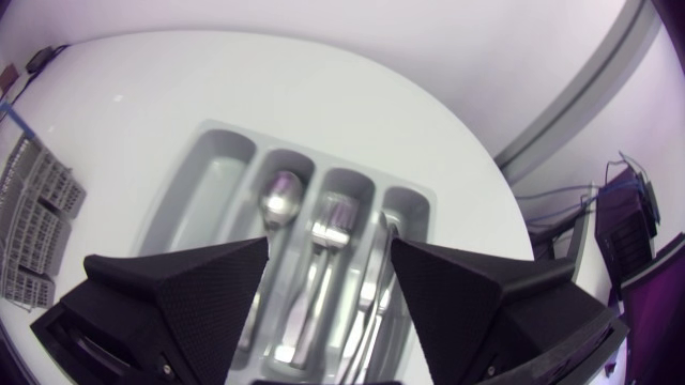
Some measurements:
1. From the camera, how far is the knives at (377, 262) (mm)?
248
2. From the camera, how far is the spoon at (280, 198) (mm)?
241
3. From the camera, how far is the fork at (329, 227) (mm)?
249
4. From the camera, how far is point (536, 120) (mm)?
312
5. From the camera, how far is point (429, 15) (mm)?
386
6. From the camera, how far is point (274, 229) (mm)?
244
